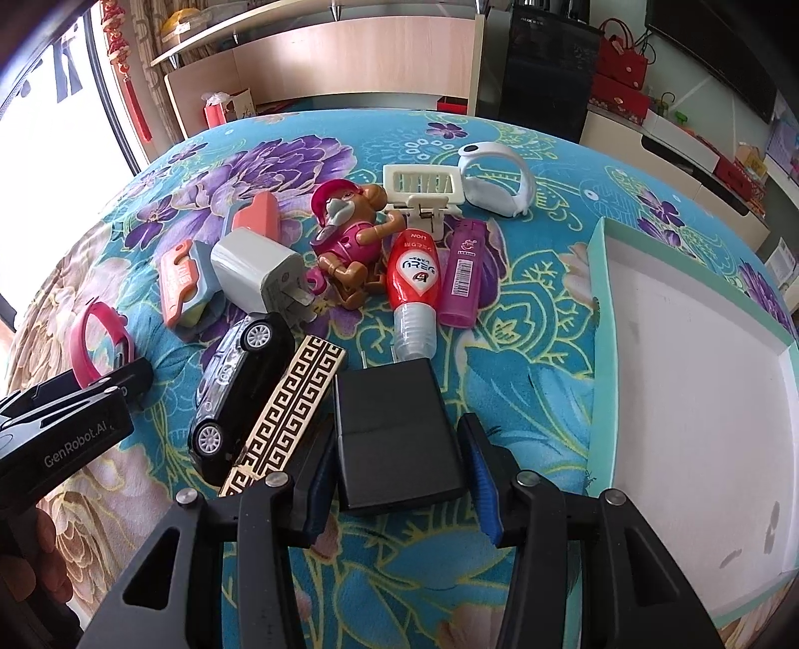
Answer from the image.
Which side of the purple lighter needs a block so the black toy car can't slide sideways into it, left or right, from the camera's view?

left

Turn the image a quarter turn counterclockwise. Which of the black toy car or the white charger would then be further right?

the black toy car

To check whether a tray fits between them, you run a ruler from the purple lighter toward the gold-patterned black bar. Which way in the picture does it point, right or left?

left

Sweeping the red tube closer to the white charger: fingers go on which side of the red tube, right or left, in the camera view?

right

